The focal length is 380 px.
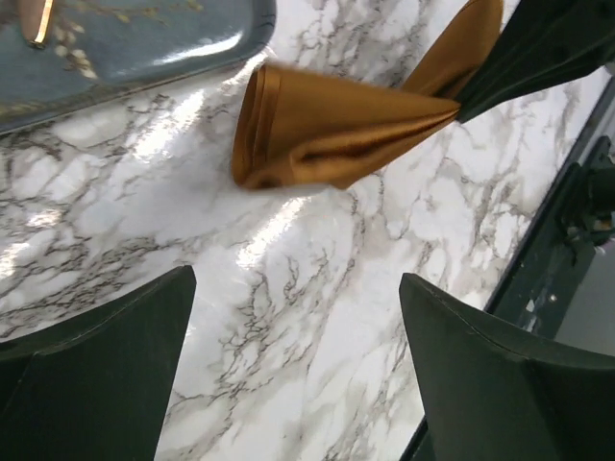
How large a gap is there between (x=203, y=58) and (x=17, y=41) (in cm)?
9.7

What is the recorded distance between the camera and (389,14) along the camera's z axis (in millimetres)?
339

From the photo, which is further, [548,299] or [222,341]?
[548,299]

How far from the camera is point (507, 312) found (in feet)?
1.451

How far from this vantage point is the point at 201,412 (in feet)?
0.814

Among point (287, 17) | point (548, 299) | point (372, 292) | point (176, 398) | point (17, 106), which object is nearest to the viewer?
point (17, 106)

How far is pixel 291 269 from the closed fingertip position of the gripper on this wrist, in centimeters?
13.6

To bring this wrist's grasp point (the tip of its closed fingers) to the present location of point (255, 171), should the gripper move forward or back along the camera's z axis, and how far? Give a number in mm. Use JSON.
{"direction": "forward", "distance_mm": 92}

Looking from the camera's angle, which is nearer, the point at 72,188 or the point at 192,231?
the point at 72,188

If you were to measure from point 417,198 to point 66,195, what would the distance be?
0.282 meters

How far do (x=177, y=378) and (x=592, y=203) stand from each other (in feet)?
1.897

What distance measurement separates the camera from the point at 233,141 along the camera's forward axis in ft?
0.853

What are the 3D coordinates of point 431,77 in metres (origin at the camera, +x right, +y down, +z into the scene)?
(0.086, -0.111, 0.264)

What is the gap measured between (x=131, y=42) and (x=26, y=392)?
21.9 centimetres

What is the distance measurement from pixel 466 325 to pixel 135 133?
8.45 inches

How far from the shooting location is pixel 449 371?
95mm

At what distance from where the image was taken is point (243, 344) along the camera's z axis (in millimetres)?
264

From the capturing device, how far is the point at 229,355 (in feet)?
0.847

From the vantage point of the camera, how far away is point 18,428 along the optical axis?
0.063 m

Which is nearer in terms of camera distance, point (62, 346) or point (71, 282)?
point (62, 346)

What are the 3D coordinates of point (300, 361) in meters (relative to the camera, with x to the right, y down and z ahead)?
(-0.007, 0.097, 0.289)

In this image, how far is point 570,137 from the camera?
524mm

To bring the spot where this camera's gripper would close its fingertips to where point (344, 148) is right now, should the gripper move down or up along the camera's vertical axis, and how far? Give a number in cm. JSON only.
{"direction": "up", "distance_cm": 7.0}

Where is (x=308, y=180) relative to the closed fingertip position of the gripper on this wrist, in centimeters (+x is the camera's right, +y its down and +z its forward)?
(0.6, -5.1, 7.3)

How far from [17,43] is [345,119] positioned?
0.578ft

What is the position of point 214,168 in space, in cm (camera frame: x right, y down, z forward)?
(-6.4, -4.5, 25.3)

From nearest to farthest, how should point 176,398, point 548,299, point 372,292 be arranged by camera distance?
point 176,398 → point 372,292 → point 548,299
